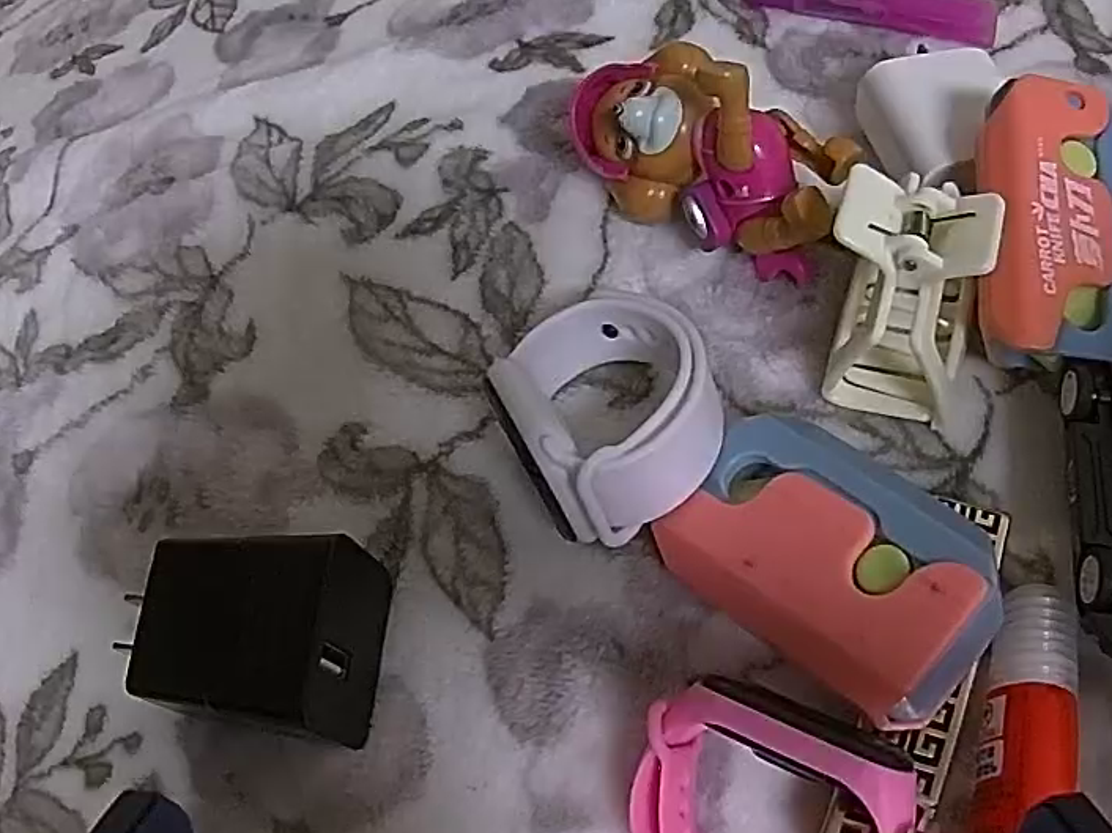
Suppose the white watch at pixel (x=615, y=490) stays put and the black charger block at pixel (x=265, y=633) gets nudged toward it. Seen from the camera, does the black charger block at pixel (x=265, y=633) slide left or right?
Right
A crop window starts centred on the image; to move it farther from the black charger block at pixel (x=265, y=633), should it slide right or left?
Right
